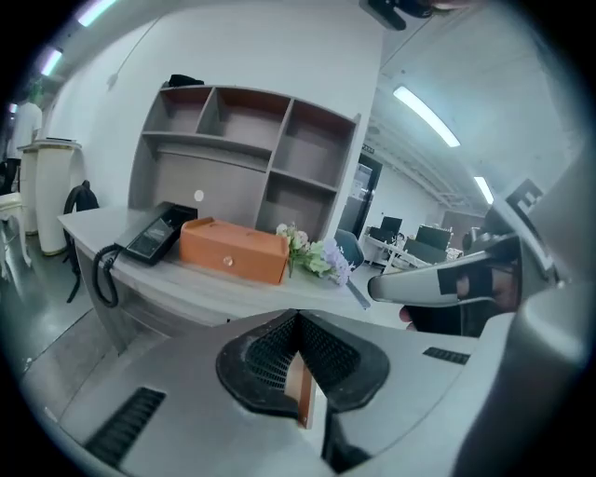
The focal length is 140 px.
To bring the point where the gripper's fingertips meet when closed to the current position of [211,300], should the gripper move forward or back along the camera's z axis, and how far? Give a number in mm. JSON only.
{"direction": "forward", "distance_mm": 89}

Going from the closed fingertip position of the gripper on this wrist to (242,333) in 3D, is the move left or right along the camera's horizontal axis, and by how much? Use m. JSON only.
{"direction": "left", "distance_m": 0.037}

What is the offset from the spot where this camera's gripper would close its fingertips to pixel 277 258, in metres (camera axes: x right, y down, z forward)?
(-0.052, -0.008, 0.185)

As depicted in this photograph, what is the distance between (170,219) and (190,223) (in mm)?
73

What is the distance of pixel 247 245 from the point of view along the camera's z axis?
0.954ft

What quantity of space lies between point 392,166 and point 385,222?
1557 mm

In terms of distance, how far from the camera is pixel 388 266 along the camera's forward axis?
2470 mm

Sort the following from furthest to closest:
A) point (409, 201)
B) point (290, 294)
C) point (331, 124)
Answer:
point (409, 201) → point (331, 124) → point (290, 294)

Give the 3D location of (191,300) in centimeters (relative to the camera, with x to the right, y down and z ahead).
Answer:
(-17.1, 10.1, 18.0)

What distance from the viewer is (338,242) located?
116.1 cm

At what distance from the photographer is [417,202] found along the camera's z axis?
3393mm

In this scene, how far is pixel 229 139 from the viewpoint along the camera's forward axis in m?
0.399

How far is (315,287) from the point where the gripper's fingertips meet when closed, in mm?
253

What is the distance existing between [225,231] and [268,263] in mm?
147

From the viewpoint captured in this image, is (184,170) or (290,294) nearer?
(290,294)

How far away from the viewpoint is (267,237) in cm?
39.5

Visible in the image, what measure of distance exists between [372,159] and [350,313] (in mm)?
4033

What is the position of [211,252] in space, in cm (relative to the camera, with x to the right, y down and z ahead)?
(-18.7, 3.2, 27.3)

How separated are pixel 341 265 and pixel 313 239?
26.2 cm

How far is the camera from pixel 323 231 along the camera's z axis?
53.4 centimetres

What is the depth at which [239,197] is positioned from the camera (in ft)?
1.876

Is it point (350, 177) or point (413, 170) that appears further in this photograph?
point (413, 170)

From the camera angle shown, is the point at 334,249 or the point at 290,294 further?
the point at 334,249

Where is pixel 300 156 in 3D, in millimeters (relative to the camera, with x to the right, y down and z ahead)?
(9, -350, 558)

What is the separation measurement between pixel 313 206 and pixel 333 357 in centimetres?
60.0

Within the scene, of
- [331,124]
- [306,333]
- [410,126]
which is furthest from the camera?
[410,126]

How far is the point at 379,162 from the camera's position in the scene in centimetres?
313.4
